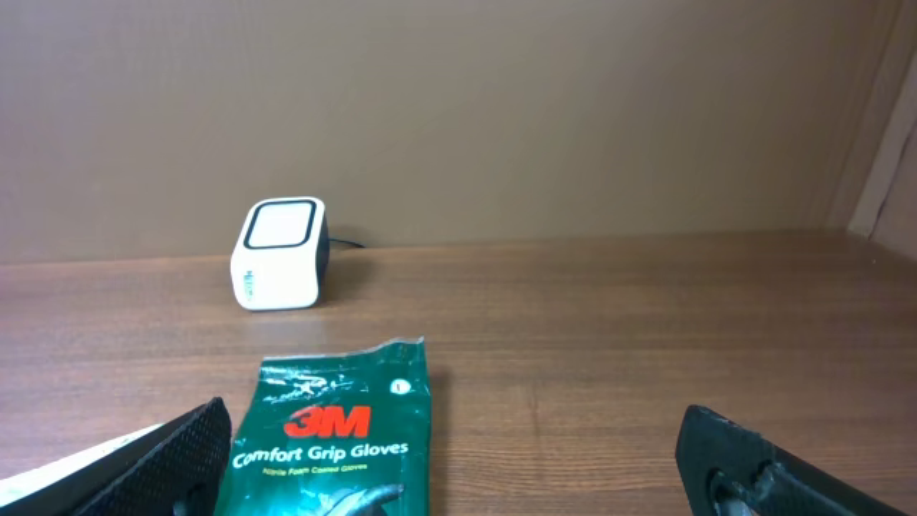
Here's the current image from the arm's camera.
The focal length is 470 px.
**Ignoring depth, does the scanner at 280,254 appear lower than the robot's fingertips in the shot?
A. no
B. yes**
A. no

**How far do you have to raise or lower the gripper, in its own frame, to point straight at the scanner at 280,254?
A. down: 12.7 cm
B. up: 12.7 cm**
A. down: 12.7 cm

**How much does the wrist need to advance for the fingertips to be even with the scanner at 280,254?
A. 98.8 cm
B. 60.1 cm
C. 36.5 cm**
C. 36.5 cm

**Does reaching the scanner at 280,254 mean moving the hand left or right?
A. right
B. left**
B. left

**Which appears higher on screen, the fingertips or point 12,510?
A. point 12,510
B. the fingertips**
B. the fingertips

